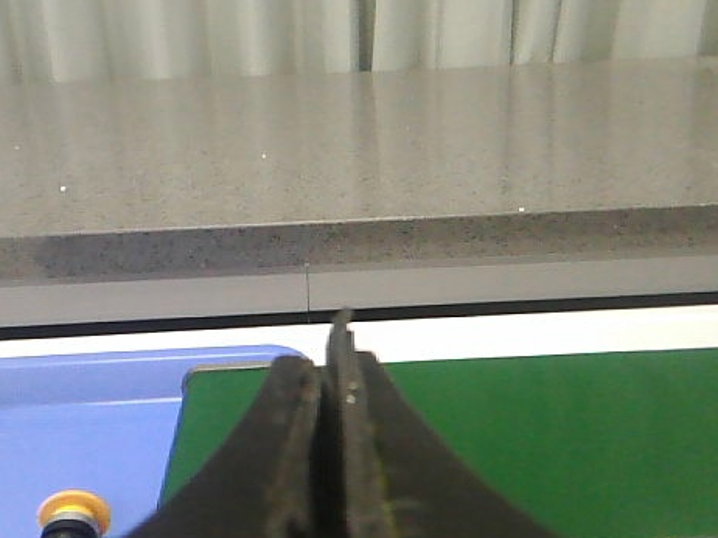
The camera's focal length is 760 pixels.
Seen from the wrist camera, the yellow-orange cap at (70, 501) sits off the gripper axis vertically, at 20.9 centimetres down.
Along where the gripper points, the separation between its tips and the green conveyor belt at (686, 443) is 22.5 centimetres.
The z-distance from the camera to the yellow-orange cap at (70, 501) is 41.4 centimetres.
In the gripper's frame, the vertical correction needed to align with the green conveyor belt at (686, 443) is 16.4 centimetres down.
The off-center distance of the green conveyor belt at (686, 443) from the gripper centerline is 18.5 centimetres to the right.
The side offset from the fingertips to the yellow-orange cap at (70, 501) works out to 13.1 centimetres to the left.
